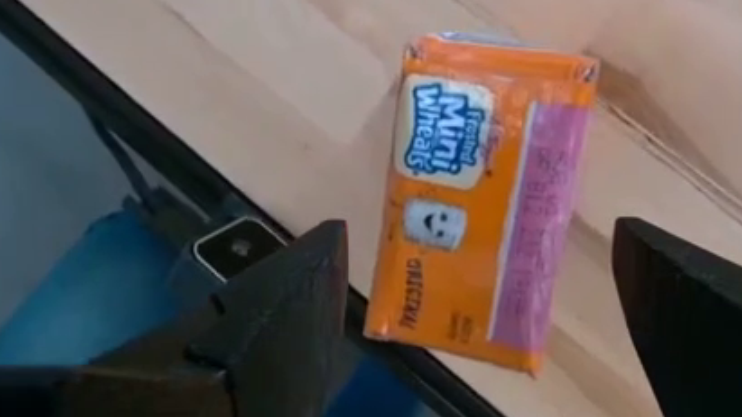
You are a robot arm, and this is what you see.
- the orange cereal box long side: 7 cm
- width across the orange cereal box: 4 cm
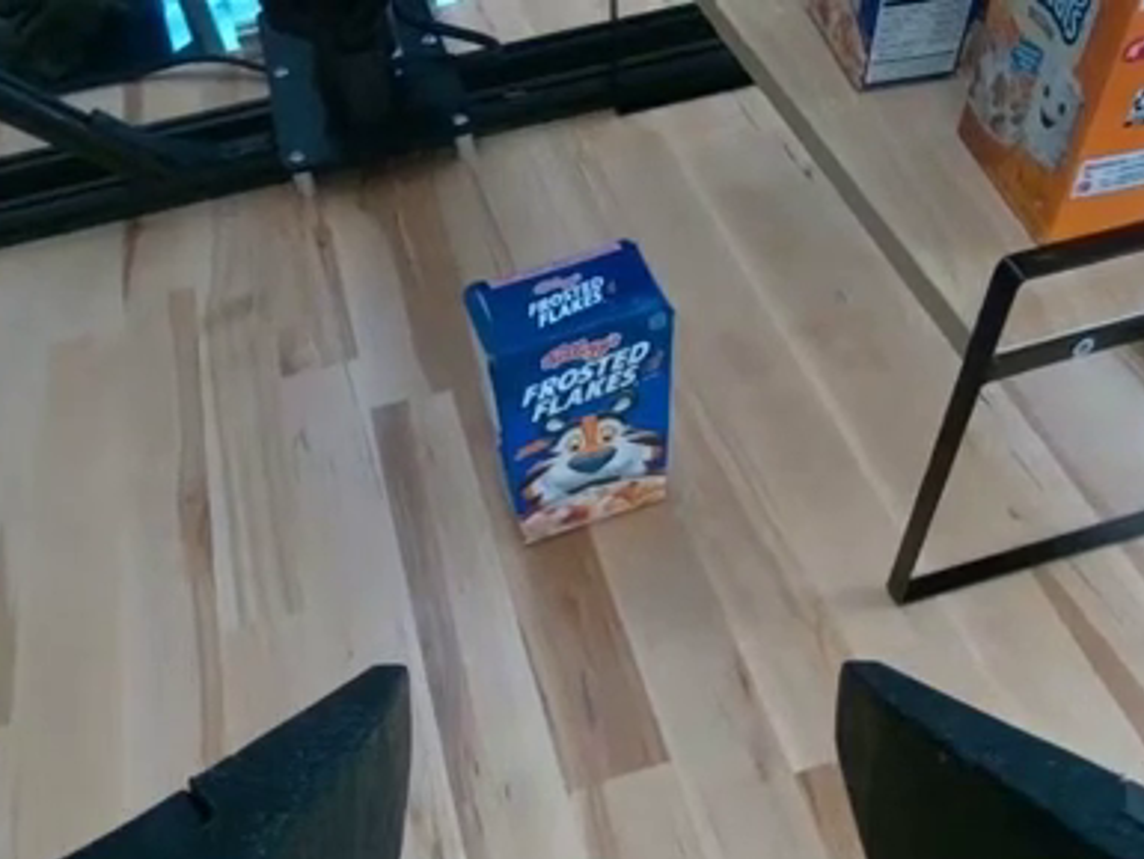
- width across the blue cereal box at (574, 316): 8 cm
